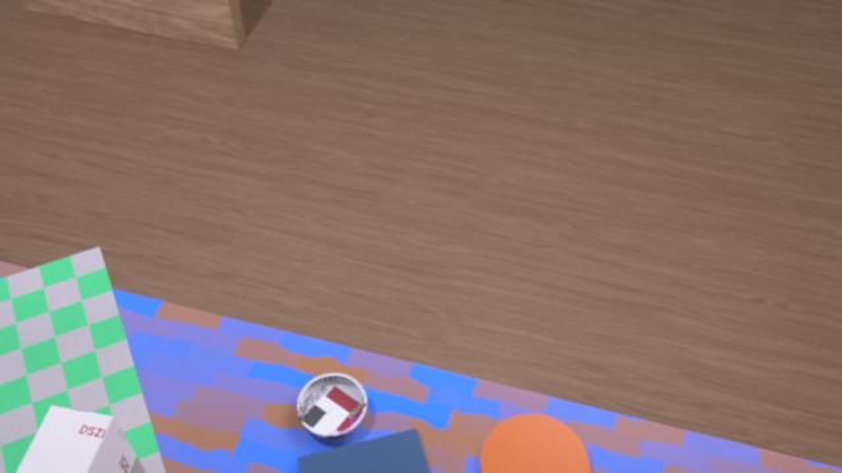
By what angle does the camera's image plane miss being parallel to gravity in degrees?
51

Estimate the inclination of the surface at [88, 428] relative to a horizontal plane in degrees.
0

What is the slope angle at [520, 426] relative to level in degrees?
0

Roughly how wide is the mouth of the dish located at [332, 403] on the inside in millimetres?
54

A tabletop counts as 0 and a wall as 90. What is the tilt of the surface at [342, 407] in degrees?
0

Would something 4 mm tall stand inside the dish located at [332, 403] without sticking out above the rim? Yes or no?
yes

